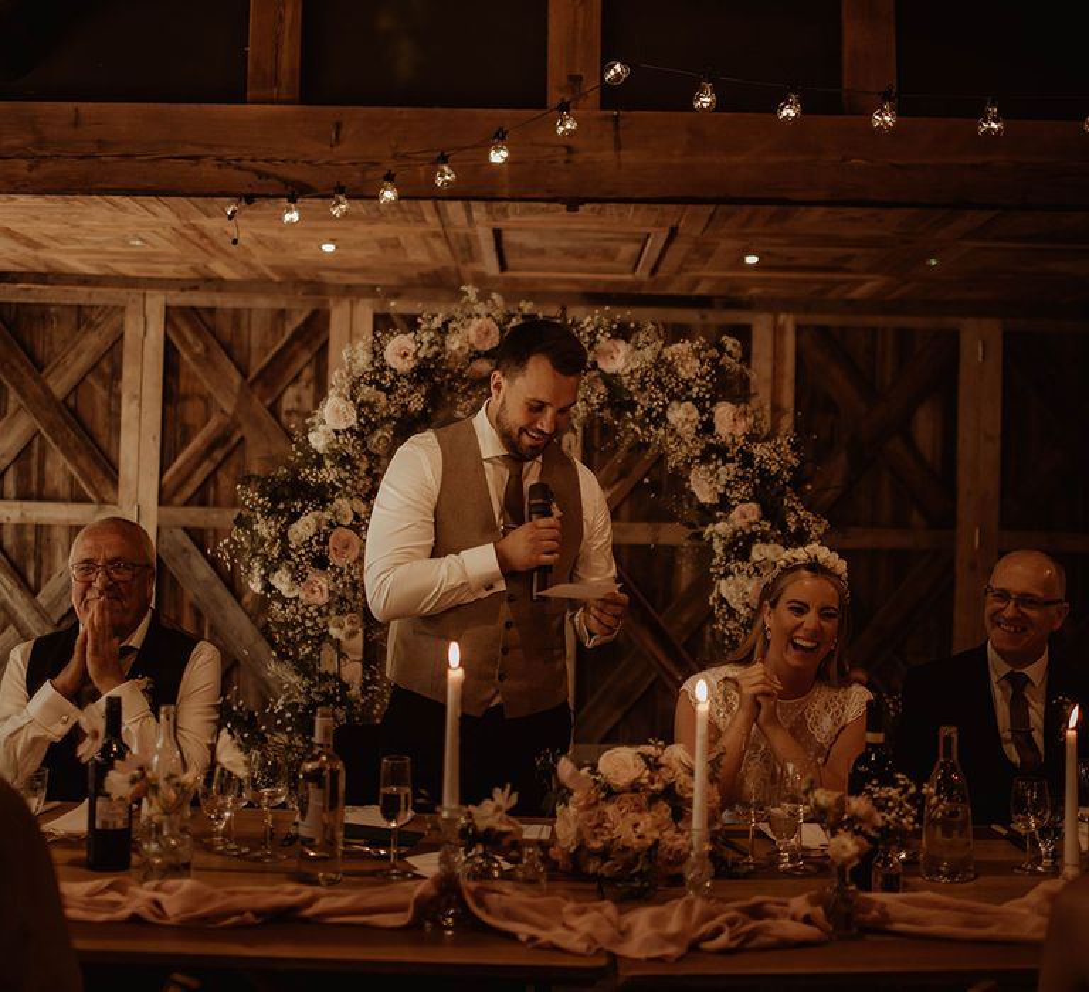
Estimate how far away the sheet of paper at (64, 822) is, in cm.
254.9
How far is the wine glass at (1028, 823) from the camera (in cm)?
252.9
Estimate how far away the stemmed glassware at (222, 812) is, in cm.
245.9
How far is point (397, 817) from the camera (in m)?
2.248
